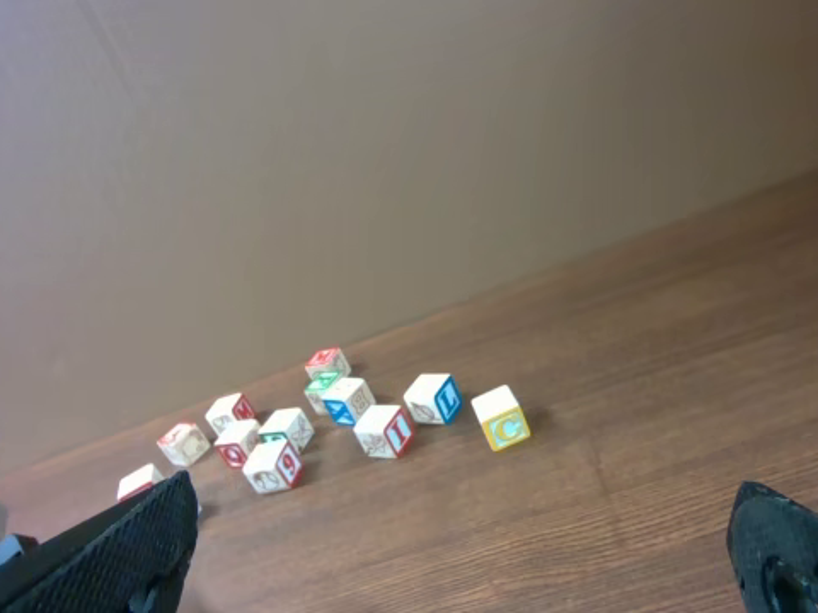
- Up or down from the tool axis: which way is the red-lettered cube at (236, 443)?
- In the tool frame, the vertical direction toward the red-lettered cube at (236, 443) is down.
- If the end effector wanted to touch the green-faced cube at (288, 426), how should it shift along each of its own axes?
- The TCP reaches the green-faced cube at (288, 426) after a tool-frame translation of 6 inches left, 9 inches down and 12 inches forward.
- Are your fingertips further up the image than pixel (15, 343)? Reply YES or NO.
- NO.
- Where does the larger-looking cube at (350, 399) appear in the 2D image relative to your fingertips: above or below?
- In the 2D image, the larger-looking cube at (350, 399) is above the fingertips.
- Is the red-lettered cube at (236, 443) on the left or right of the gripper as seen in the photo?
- For the red-lettered cube at (236, 443), it's left.
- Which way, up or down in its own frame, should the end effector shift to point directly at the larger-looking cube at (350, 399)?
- In the gripper frame, the vertical direction toward the larger-looking cube at (350, 399) is down.
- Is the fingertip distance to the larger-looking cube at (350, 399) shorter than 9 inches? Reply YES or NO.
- NO
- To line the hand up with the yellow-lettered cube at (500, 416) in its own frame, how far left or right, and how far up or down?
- To center the yellow-lettered cube at (500, 416) on the tool axis, the gripper moves 1 inch right and 6 inches down.
